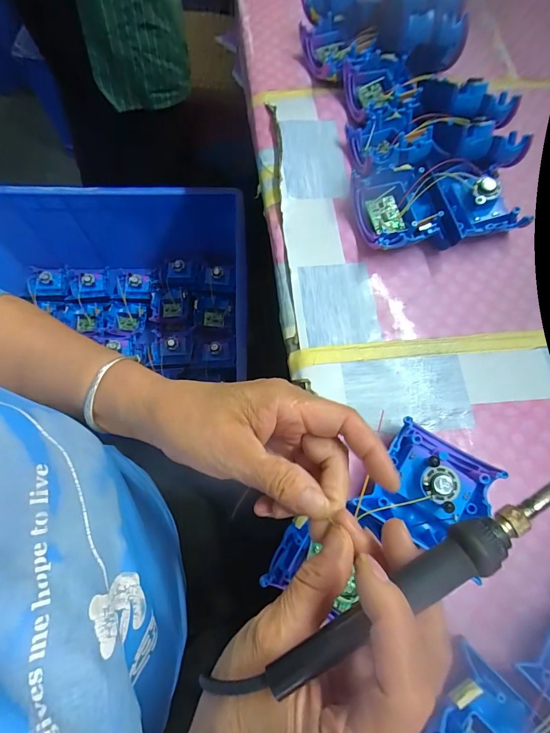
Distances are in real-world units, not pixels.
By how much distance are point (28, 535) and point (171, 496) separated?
23.6 centimetres

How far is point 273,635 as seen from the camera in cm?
16.8

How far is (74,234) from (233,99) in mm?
456

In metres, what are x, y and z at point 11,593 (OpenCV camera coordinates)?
(-0.122, 0.105, 0.171)

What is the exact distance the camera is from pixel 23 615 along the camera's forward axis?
0.172 metres

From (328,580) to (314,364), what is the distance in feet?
0.618

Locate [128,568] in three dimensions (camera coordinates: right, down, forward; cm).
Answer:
(-9.8, 13.5, 24.7)

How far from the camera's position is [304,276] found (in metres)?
0.363

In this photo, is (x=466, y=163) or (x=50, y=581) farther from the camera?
(x=466, y=163)

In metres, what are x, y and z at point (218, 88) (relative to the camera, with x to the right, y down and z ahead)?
(-0.119, -0.591, 0.782)

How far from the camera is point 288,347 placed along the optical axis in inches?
13.77

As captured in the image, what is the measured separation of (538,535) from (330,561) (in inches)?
8.54

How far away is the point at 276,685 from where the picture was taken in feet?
0.490

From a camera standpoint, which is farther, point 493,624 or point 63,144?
point 63,144

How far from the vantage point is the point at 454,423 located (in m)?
0.319

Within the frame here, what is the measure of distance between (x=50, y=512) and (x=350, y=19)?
0.571m

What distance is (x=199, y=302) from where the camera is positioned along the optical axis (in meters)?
0.761

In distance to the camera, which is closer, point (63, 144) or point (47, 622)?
point (47, 622)

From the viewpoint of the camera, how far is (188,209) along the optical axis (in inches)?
27.11

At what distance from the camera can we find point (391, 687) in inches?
5.03

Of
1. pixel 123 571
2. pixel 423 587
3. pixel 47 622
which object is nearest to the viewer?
pixel 423 587

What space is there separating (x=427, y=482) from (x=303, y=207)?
11.52 inches

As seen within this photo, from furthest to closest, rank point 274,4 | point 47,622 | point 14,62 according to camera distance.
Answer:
point 14,62 → point 274,4 → point 47,622
